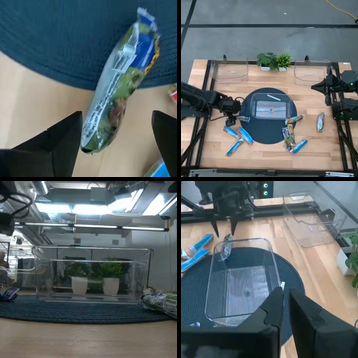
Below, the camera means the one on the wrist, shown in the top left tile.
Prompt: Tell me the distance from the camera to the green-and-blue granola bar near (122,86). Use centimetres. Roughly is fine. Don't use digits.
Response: Twelve centimetres.

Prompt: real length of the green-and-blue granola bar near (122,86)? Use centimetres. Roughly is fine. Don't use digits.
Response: Twelve centimetres.

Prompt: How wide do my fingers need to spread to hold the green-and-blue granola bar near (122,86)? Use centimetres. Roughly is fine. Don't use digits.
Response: Three centimetres.

